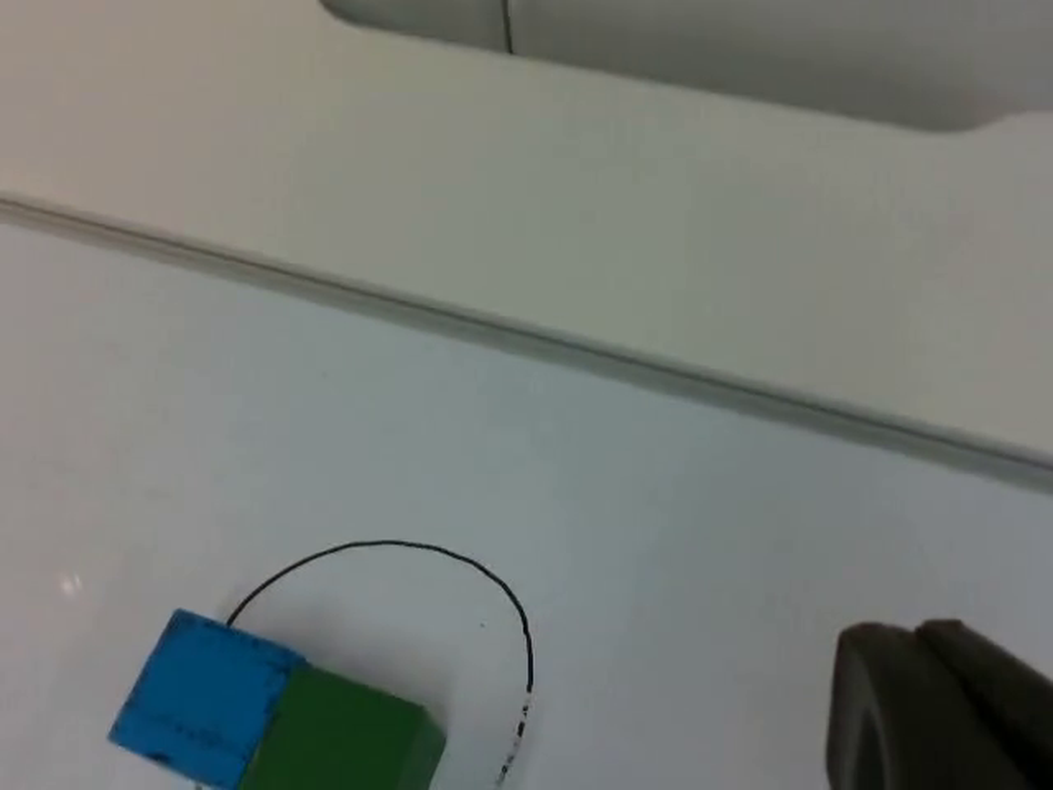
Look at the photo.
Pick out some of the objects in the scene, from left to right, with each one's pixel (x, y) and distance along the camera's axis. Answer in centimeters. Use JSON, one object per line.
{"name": "blue cube", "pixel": [204, 698], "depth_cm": 34.1}
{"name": "green block", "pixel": [328, 731], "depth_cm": 33.5}

